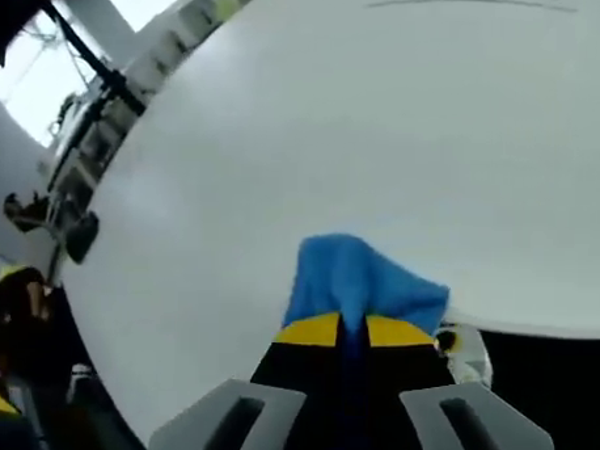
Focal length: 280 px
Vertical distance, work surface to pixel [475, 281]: 0.0 centimetres
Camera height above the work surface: 14.5 centimetres
